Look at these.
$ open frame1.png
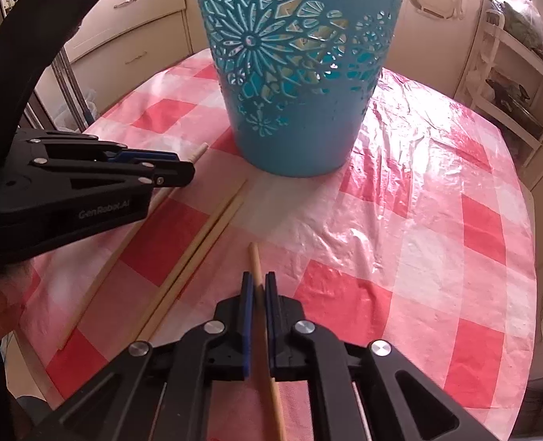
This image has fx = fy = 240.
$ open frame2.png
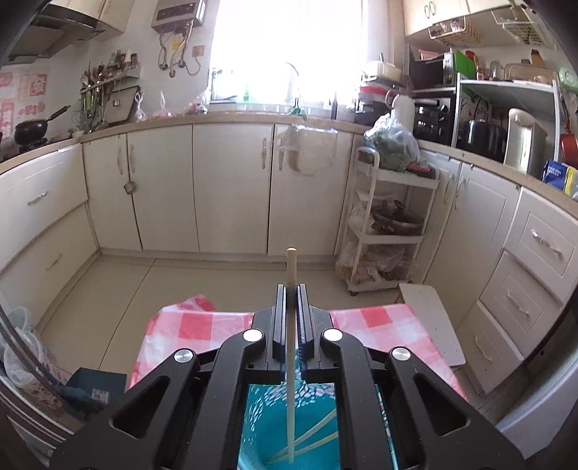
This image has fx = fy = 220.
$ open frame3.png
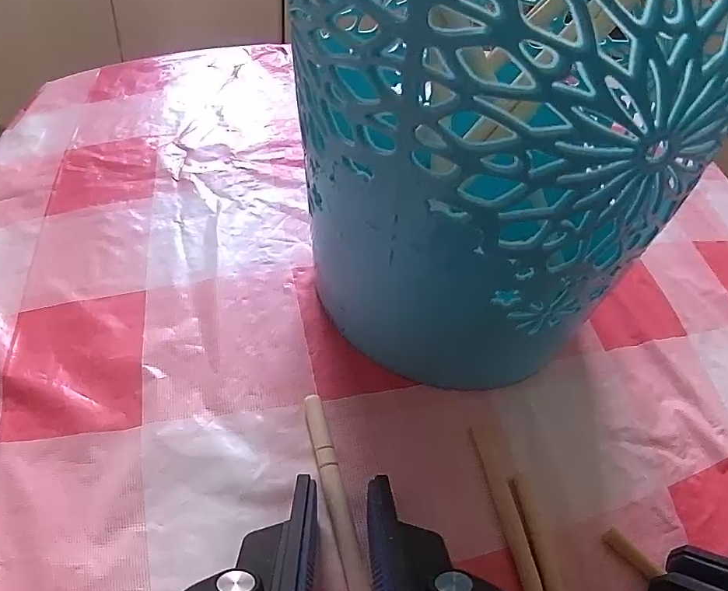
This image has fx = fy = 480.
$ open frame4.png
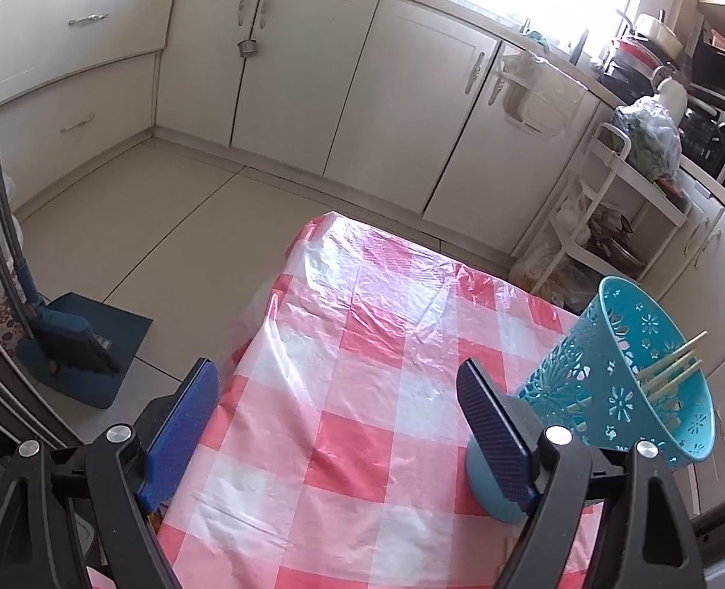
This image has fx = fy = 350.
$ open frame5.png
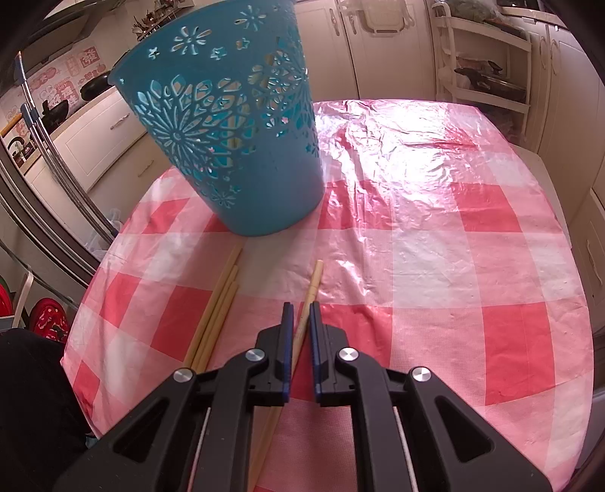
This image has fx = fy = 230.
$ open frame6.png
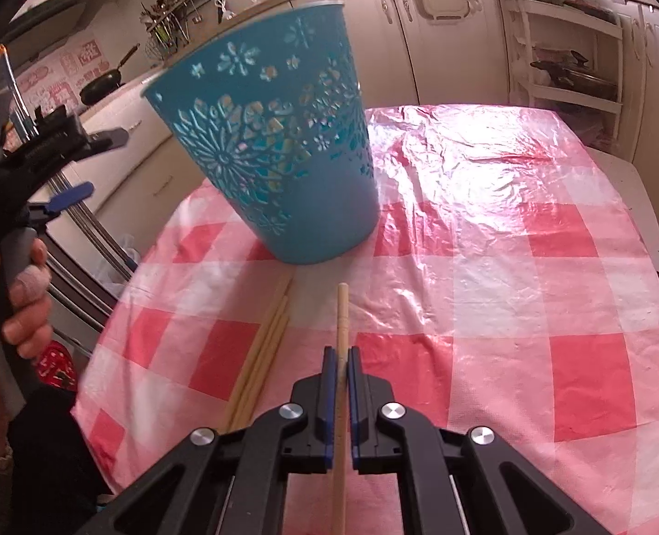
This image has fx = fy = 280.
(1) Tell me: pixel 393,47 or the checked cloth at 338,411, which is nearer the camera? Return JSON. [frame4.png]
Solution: {"result": "checked cloth at 338,411"}
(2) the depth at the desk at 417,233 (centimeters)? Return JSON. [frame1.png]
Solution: {"result_cm": 14.6}
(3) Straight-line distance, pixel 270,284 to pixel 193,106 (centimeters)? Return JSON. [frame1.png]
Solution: {"result_cm": 20.8}
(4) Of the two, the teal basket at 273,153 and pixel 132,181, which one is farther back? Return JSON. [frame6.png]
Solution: {"result": "pixel 132,181"}
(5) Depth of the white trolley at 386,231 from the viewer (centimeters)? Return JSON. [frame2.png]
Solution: {"result_cm": 90.5}
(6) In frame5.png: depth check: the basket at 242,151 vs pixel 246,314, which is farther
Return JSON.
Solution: {"result": "pixel 246,314"}
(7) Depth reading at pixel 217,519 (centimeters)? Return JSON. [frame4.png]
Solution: {"result_cm": 15.6}
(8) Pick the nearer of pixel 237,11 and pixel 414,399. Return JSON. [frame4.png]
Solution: {"result": "pixel 414,399"}
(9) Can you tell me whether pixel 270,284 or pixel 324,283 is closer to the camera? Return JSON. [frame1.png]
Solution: {"result": "pixel 270,284"}
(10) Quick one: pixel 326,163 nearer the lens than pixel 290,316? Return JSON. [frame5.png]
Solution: {"result": false}
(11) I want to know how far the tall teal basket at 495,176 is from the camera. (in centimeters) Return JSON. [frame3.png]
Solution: {"result_cm": 8.3}
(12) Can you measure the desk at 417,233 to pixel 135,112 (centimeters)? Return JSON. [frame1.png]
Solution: {"result_cm": 29.9}
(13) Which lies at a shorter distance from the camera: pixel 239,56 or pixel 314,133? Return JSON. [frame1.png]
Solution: {"result": "pixel 239,56"}
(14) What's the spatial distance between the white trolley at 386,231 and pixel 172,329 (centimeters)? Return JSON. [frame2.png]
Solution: {"result_cm": 87.9}
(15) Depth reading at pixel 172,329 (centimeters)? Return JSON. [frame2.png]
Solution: {"result_cm": 31.2}
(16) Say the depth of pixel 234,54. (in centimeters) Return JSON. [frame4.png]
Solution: {"result_cm": 88.1}
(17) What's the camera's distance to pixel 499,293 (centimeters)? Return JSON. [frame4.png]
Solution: {"result_cm": 39.8}
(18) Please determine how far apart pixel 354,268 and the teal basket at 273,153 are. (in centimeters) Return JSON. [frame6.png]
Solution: {"result_cm": 9.2}
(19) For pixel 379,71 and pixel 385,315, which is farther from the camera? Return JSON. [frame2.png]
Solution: {"result": "pixel 379,71"}
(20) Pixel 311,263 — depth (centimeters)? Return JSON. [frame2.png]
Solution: {"result_cm": 123.7}
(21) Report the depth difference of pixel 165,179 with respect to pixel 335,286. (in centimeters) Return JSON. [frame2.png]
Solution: {"result_cm": -16.4}
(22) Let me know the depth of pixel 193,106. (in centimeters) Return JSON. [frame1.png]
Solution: {"result_cm": 22.7}
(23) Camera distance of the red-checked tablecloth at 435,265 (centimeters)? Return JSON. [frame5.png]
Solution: {"result_cm": 12.6}
